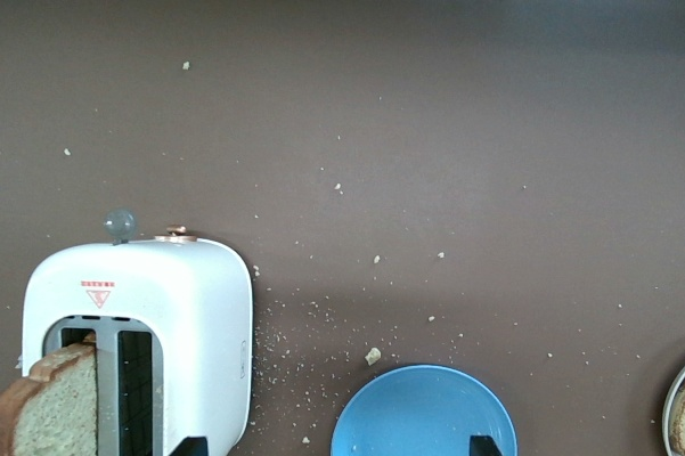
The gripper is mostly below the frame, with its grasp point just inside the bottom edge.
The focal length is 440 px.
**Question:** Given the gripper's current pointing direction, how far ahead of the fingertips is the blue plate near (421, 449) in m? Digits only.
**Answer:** 0.308

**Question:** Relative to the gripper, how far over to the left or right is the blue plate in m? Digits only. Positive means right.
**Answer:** +0.068

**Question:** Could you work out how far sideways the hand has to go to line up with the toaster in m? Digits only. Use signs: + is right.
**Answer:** -0.131

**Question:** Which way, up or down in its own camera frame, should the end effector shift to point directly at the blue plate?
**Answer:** down

